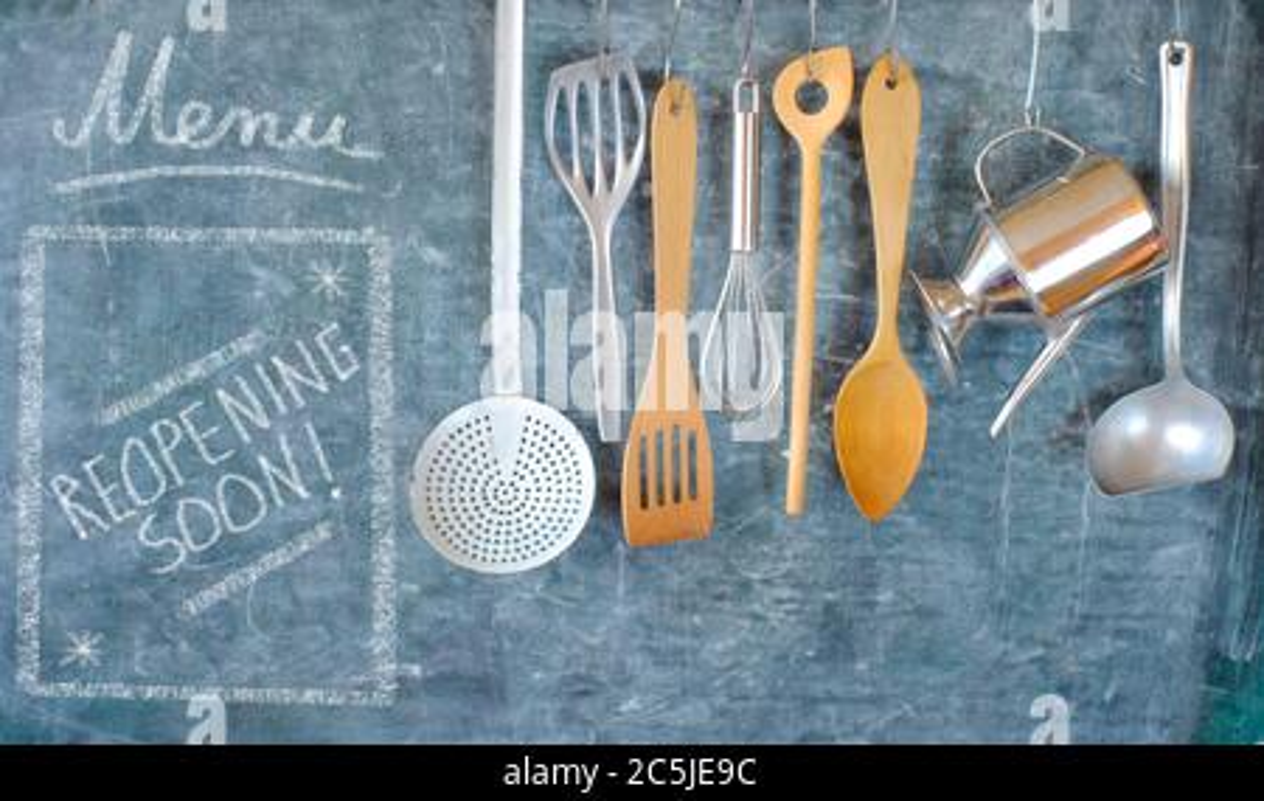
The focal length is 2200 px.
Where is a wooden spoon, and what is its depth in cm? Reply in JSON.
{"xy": [886, 369], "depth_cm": 142.7}
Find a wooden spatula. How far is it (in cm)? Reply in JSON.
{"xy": [669, 372], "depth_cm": 143.4}
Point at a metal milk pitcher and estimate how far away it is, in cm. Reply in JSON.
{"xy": [1046, 259], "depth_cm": 137.8}
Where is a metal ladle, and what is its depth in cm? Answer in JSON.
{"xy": [1178, 403], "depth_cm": 142.1}
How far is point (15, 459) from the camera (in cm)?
145.0
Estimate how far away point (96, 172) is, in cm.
143.8
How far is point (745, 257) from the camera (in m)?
1.43
